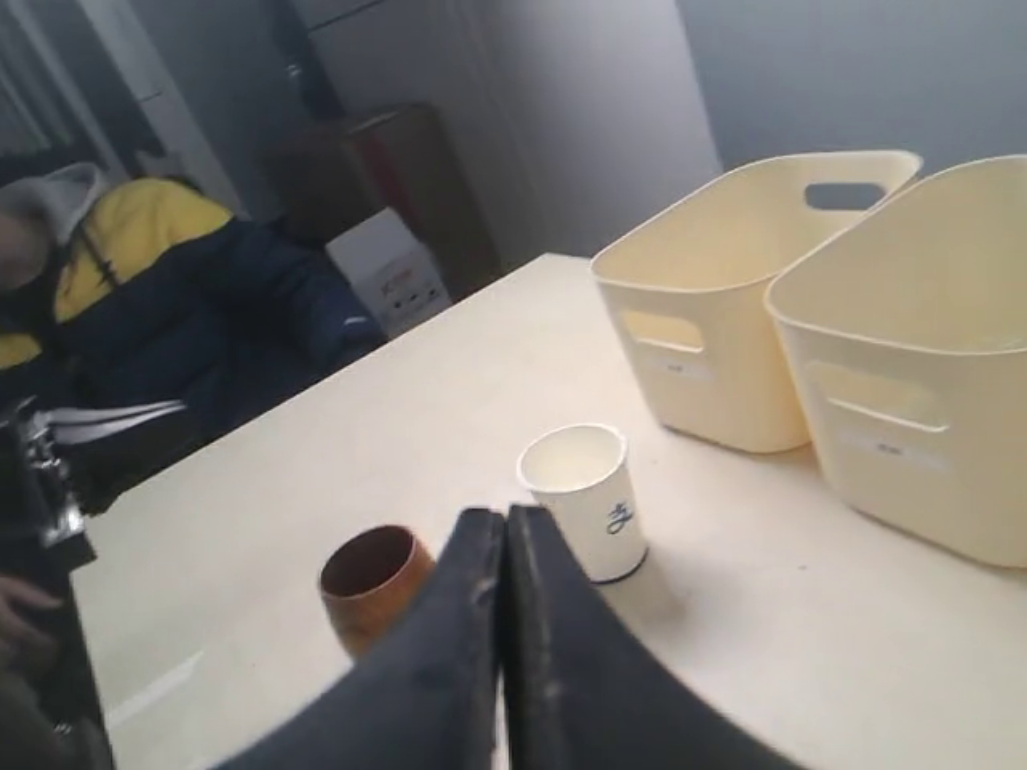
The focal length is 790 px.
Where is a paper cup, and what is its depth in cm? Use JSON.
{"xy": [588, 502], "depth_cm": 47.5}
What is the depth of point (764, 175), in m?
0.717
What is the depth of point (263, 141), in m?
2.438
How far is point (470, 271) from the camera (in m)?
2.200
